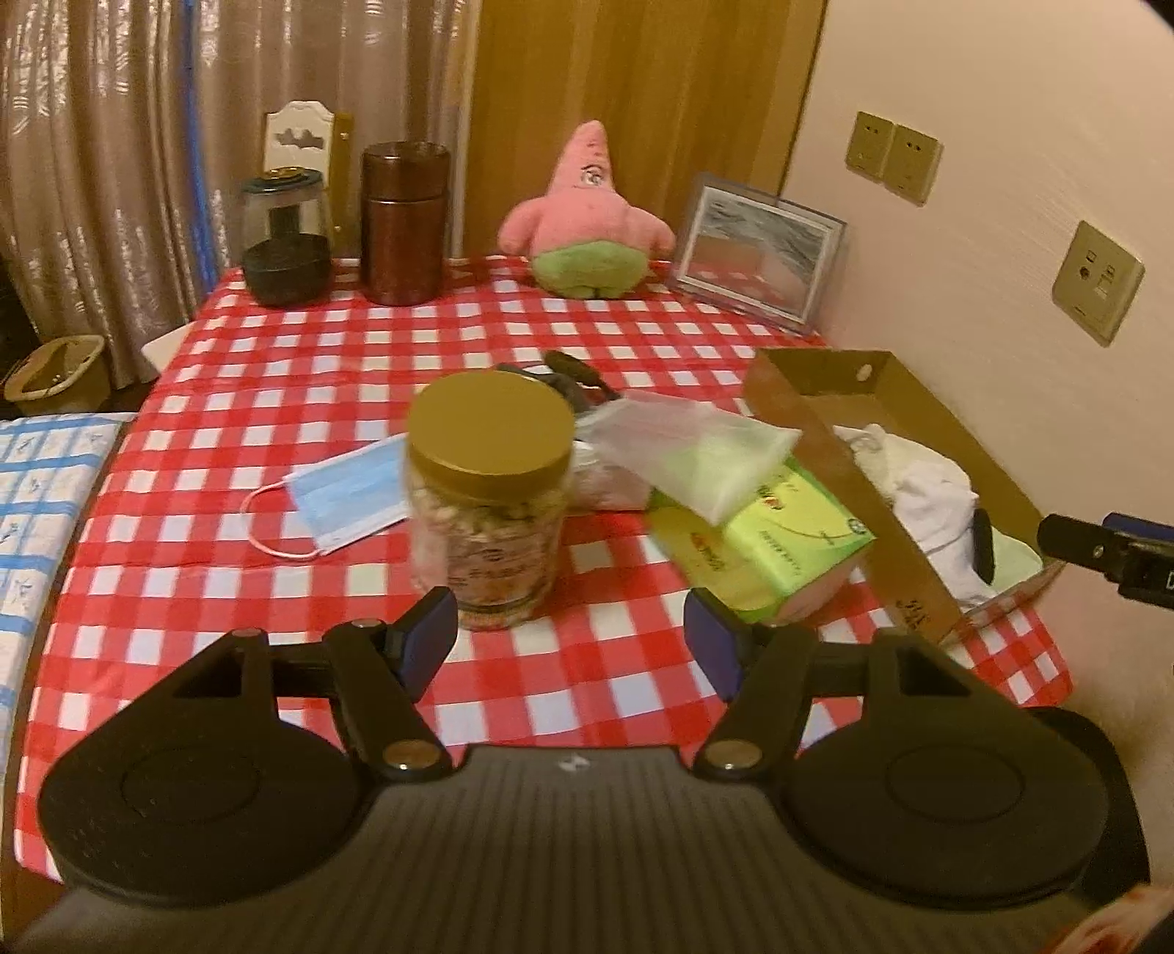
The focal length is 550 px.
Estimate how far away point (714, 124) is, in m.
0.683
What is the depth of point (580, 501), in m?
0.410
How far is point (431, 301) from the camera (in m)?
0.649
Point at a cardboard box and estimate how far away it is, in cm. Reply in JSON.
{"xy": [784, 402], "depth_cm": 48.8}
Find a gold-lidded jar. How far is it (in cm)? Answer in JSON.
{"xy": [491, 439], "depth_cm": 27.6}
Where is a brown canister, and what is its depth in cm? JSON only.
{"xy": [405, 177], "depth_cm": 53.9}
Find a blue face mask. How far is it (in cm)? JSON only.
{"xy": [352, 494], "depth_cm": 40.6}
